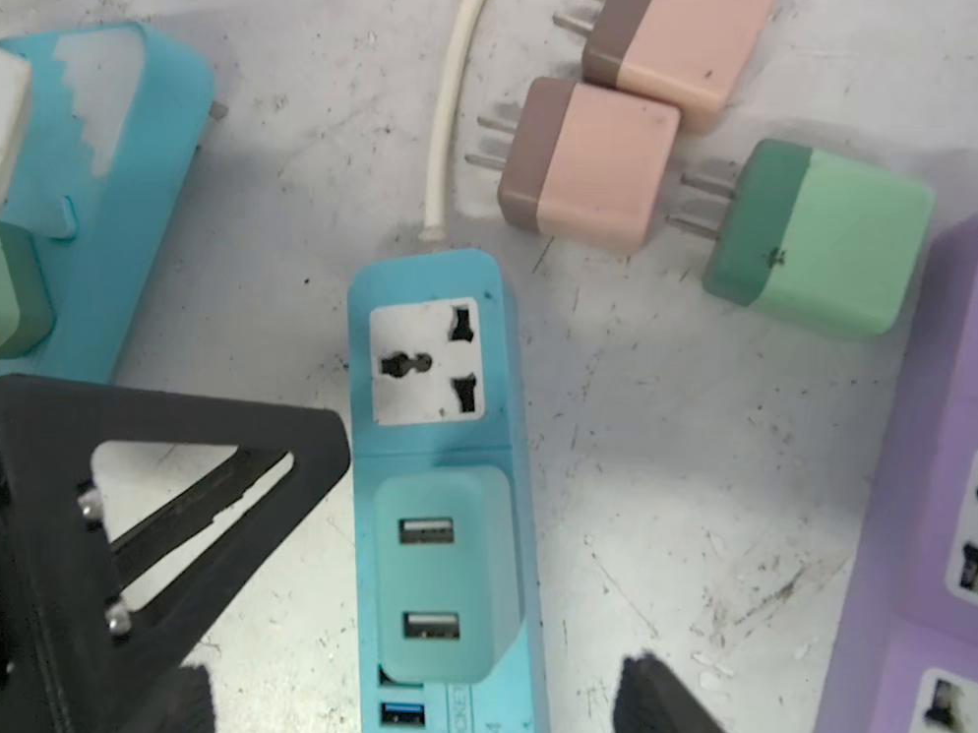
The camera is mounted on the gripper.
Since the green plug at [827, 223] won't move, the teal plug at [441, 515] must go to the right in the image to meet it.
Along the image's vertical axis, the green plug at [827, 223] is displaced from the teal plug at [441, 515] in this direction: up.
